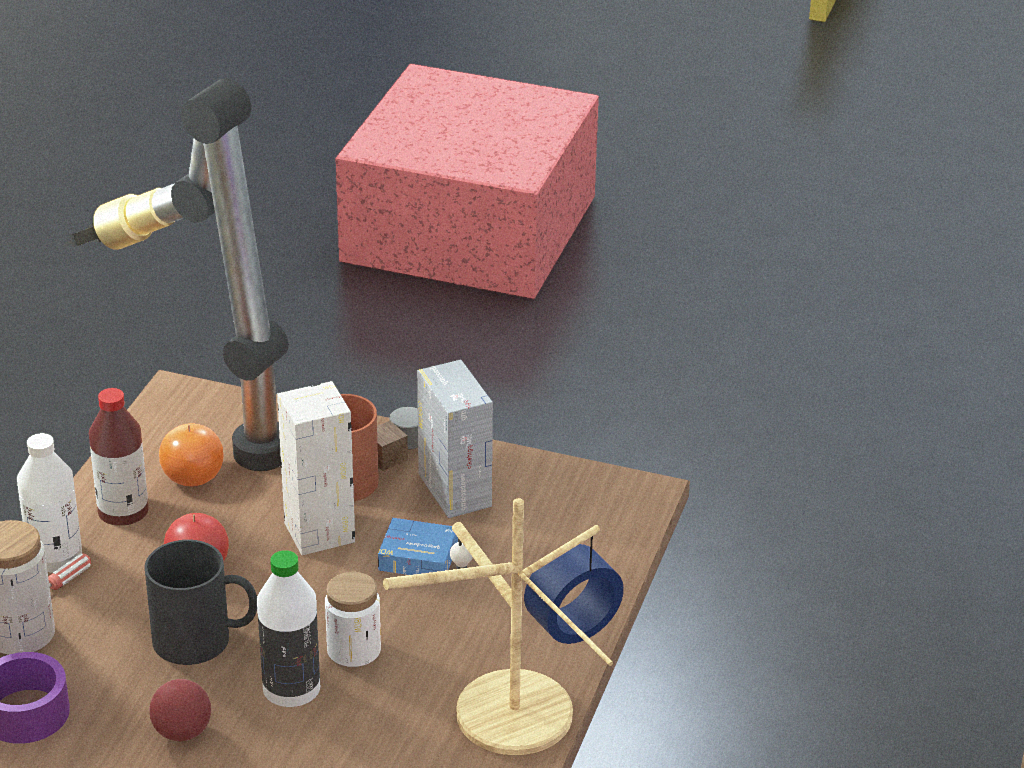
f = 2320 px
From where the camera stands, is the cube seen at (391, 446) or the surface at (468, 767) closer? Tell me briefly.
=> Should be the surface at (468, 767).
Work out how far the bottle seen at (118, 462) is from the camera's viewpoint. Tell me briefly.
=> Depth: 9.2 feet.
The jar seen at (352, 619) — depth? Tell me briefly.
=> Somewhere near 8.5 feet.
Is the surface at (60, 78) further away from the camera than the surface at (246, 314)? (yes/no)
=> Yes
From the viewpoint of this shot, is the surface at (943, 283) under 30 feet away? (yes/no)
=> Yes
